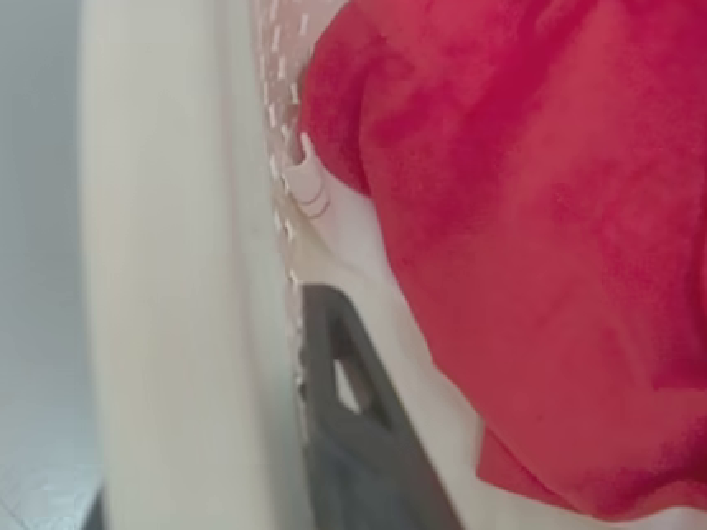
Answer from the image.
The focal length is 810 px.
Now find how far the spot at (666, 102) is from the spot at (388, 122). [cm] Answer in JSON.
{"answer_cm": 6.6}

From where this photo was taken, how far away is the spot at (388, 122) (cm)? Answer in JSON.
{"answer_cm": 19.9}

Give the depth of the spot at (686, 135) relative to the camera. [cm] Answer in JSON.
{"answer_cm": 19.6}

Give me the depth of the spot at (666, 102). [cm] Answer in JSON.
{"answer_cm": 19.5}

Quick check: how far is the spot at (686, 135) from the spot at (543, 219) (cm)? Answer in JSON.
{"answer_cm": 4.0}

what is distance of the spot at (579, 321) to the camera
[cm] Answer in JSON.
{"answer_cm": 19.1}

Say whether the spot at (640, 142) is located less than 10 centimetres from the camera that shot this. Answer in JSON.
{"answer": false}

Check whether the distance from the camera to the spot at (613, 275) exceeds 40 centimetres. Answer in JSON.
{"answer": false}

